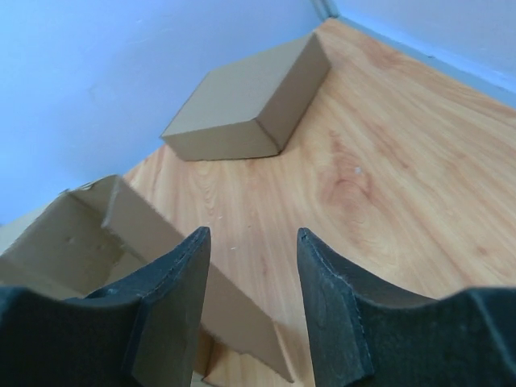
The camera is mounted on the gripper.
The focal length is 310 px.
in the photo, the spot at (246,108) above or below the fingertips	above
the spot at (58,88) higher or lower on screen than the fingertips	higher
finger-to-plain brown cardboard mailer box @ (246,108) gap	0.30 m
